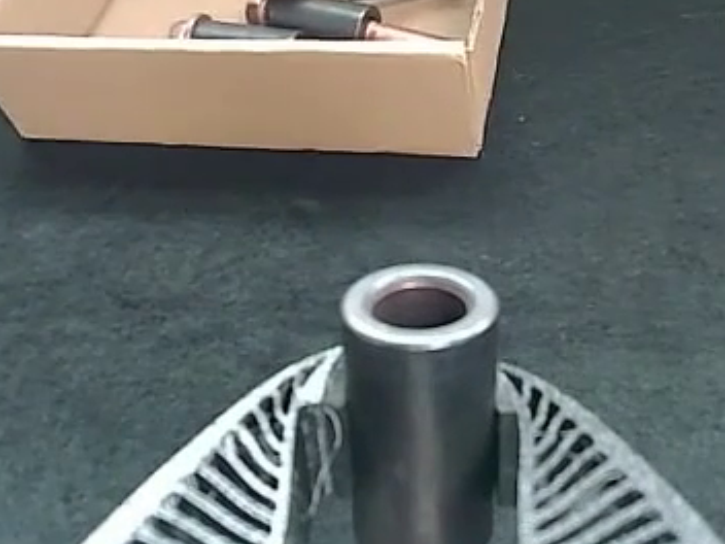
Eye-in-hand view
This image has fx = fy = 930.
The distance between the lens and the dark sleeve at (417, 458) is 4.6 in.
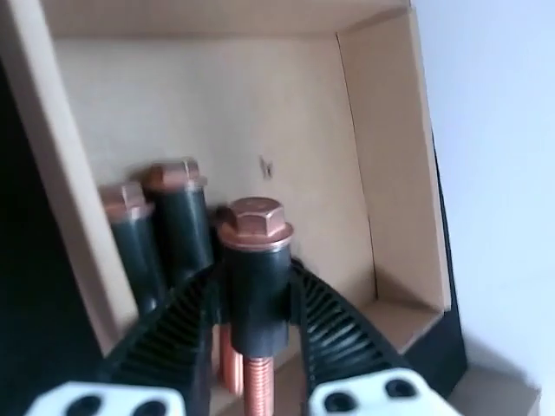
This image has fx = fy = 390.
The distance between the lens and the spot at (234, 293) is 4.7 in.
